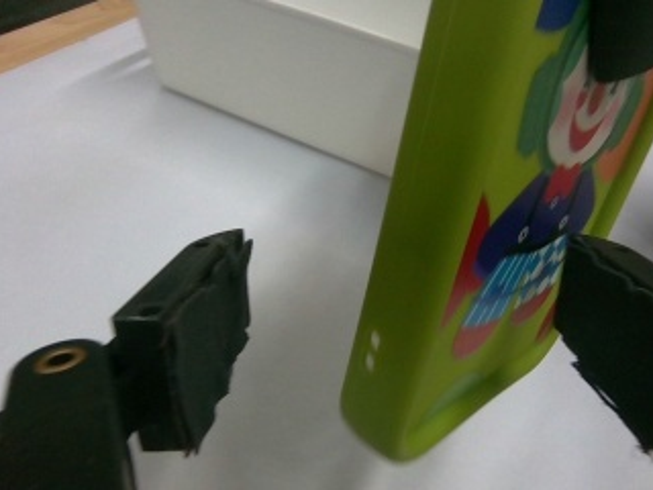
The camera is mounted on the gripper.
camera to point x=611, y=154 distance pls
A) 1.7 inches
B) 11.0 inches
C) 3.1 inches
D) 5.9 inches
C) 3.1 inches
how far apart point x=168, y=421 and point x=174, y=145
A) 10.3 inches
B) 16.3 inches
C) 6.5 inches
A) 10.3 inches
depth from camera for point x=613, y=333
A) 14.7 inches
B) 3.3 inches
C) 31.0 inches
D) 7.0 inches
B) 3.3 inches
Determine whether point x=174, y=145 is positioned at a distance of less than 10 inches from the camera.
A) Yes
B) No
B) No
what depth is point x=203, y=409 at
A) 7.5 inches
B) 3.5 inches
B) 3.5 inches
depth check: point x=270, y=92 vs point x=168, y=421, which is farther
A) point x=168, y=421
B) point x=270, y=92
B) point x=270, y=92
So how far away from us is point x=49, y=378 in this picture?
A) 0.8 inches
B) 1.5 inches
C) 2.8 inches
C) 2.8 inches
